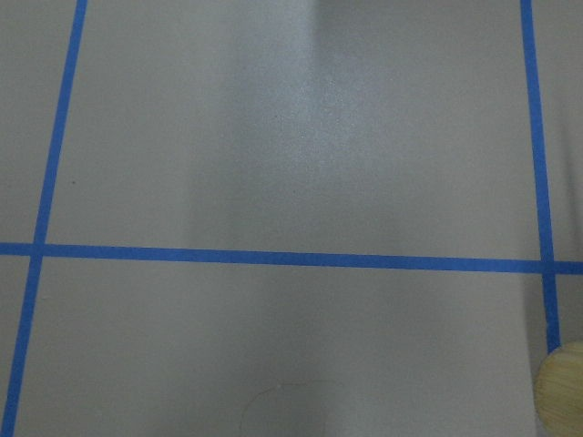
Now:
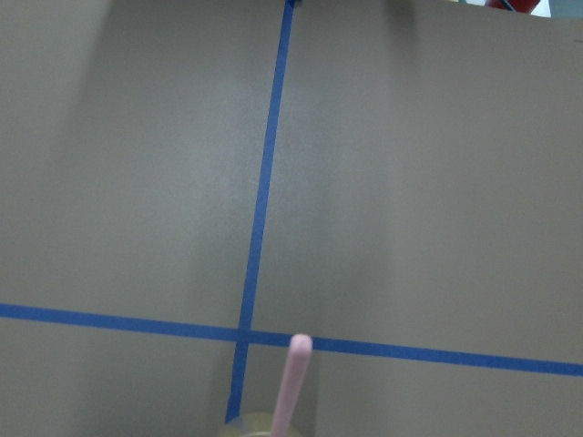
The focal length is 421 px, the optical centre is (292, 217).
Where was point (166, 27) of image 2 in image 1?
out of view
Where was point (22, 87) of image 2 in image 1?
[257, 29]
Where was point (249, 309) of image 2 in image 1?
[547, 240]
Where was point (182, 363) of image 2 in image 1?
[491, 299]
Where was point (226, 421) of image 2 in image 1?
[548, 352]
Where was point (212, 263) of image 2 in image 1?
[499, 195]
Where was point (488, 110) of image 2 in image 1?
out of view
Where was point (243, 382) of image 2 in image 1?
[557, 314]
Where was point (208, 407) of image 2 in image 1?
[526, 340]
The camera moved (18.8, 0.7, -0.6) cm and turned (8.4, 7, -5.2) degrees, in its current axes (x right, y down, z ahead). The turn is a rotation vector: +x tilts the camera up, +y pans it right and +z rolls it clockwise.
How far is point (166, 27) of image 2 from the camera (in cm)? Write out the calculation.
Match in image 1: out of view, so can't triangulate
Depth ≈ 43.5 cm
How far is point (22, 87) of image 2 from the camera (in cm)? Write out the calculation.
Match in image 1: (257, 29)
Lens distortion: small
With the camera's turn undone = (257, 29) rotated by (-8.4, -7, 5.2) degrees = (222, 92)
Disparity in x = 222 - 22 = 200 px
Pixels from centre = 222 - 292 = -70 px
Depth = (focal length · move right - pixels from centre · move ahead) / disparity = (421 · 18.8 - (-70) · (-0.6)) / 200 = (7914.8 - 42) / 200 = 7872.8 / 200 = 39.4 cm
